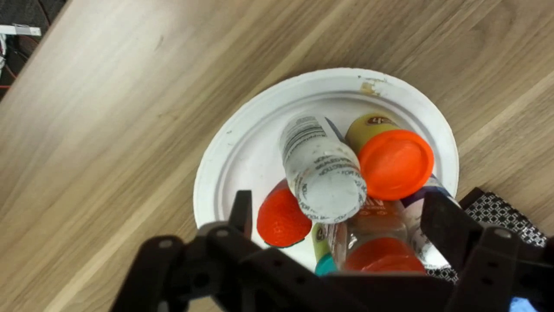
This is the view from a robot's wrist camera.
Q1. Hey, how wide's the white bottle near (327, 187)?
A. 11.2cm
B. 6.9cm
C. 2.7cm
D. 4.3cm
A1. D

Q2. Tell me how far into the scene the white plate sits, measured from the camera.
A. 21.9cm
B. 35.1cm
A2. A

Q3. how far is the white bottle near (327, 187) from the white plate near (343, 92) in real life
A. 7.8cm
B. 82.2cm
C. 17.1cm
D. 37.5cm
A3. A

